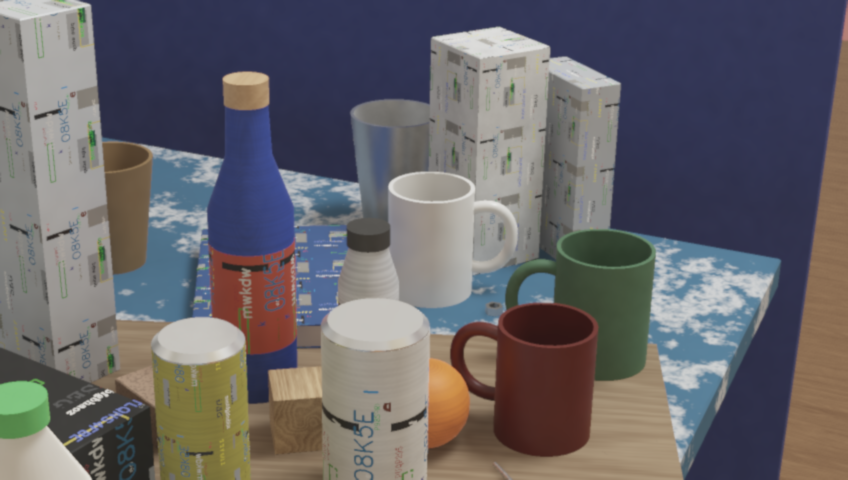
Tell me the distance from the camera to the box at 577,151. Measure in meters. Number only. 1.14
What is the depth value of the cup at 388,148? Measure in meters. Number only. 1.20
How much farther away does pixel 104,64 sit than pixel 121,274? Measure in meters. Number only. 0.44
